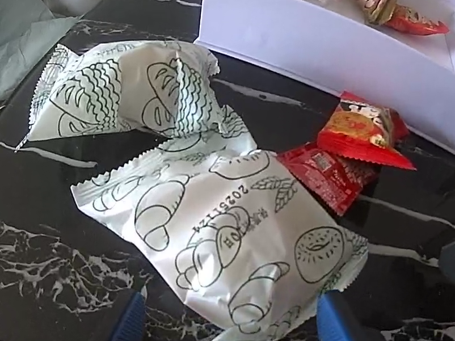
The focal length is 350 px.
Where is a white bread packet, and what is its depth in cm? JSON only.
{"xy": [222, 220], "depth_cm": 12.2}
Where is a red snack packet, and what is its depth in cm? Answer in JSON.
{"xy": [332, 184], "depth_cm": 15.8}
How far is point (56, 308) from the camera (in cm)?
13.5
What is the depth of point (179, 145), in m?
0.159
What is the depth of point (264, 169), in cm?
13.6
